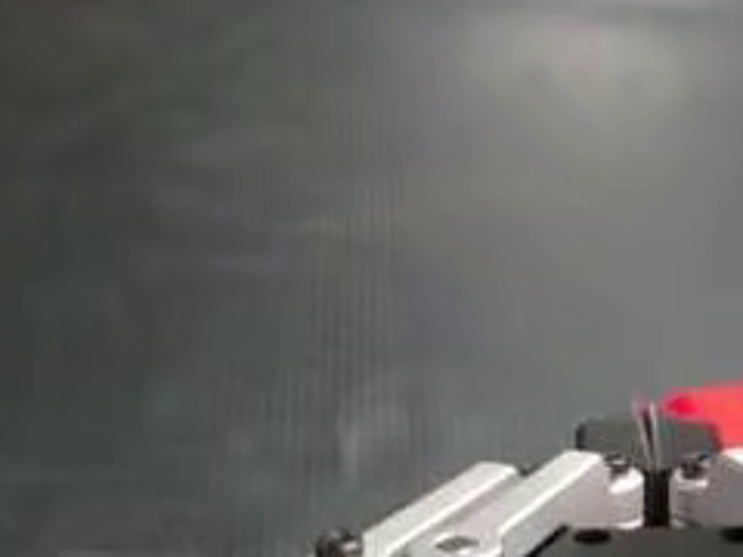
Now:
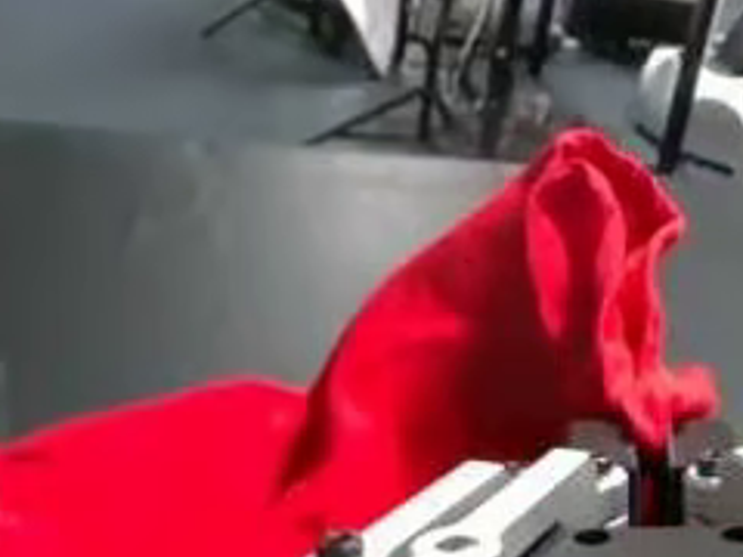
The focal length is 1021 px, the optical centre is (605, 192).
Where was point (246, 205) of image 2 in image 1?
out of view
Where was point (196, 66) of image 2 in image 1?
out of view
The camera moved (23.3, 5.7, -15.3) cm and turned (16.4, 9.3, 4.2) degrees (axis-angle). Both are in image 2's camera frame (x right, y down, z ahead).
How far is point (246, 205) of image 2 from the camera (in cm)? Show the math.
Same point in image 1: out of view, so can't triangulate
Estimated depth ~ 52.0 cm
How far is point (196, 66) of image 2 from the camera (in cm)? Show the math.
Same point in image 1: out of view, so can't triangulate
Estimated depth ~ 293.2 cm
